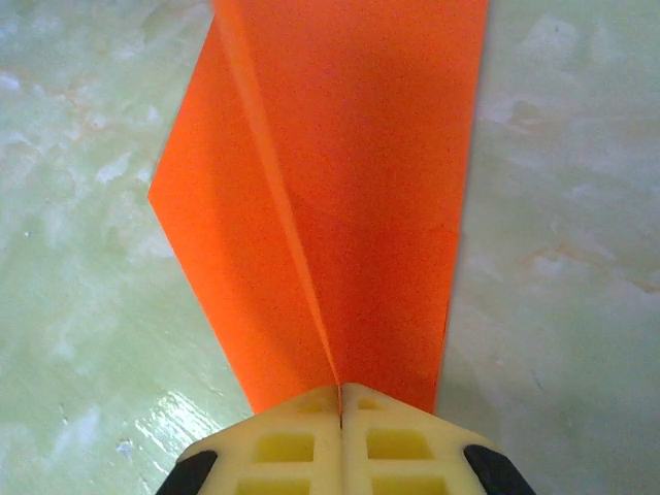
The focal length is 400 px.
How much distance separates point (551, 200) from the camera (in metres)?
0.099

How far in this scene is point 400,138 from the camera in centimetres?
11.3

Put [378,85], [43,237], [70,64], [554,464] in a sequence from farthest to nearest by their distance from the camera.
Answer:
1. [70,64]
2. [43,237]
3. [378,85]
4. [554,464]

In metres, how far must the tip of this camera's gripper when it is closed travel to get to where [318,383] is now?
0.011

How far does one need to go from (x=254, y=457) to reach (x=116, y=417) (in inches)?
2.70

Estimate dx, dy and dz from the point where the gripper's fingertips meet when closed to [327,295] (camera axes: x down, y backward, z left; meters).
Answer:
(-0.024, -0.013, 0.003)

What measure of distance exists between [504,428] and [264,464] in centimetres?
5.6

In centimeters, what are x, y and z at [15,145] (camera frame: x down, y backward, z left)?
(-4.1, -16.0, 12.7)

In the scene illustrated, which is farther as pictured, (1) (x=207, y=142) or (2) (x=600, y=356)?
(1) (x=207, y=142)

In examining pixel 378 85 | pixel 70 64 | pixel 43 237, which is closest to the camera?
pixel 378 85

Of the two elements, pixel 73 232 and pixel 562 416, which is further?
pixel 73 232

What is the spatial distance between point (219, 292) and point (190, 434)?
0.126 ft

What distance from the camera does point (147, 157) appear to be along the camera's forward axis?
13.9 cm

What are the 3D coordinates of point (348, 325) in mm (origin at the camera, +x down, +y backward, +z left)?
(20, -102, -4)

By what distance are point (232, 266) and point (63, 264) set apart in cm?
6.5

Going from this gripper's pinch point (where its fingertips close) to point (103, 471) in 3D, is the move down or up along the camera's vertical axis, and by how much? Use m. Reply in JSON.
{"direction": "down", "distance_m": 0.025}

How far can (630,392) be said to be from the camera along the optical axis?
8.4 cm

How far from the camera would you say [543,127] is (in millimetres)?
105

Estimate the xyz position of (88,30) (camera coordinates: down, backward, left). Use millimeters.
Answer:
(-93, -169, 104)

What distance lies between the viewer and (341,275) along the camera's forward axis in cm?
10.6

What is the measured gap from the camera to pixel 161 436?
0.108 m

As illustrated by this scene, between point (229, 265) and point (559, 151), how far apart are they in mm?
94

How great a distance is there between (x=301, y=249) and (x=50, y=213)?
100 millimetres

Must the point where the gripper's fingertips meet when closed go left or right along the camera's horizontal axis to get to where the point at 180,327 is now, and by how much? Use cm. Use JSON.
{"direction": "left", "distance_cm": 4.6}

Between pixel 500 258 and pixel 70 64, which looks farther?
pixel 70 64

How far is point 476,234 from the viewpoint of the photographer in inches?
4.00

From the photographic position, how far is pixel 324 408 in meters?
0.078
